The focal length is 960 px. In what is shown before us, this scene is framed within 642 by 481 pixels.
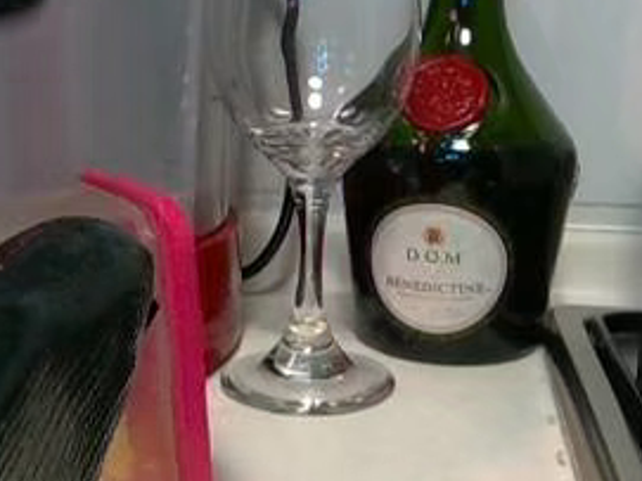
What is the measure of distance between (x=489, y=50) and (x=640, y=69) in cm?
12.2

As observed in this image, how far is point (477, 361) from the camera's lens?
0.41m

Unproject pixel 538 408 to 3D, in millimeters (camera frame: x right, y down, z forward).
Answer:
(83, 64, 362)

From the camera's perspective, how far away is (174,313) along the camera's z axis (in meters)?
0.21

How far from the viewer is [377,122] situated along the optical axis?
35.2cm

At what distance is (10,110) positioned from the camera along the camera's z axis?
0.29 m

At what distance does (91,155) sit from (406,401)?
0.15 metres

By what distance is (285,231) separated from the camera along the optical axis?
45.4 cm

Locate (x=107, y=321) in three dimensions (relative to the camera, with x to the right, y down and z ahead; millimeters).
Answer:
(-19, 7, 86)

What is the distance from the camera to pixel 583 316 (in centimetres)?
44.1

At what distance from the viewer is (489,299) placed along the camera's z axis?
1.289 feet

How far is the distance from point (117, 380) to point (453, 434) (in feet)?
0.85

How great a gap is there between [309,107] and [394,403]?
0.380 feet

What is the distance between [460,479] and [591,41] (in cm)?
27.1

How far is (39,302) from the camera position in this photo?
0.07m

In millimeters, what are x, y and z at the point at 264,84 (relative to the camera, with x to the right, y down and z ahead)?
(-21, -57, 345)

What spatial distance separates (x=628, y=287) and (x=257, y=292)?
0.20 meters

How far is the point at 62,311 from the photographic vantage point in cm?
7.7
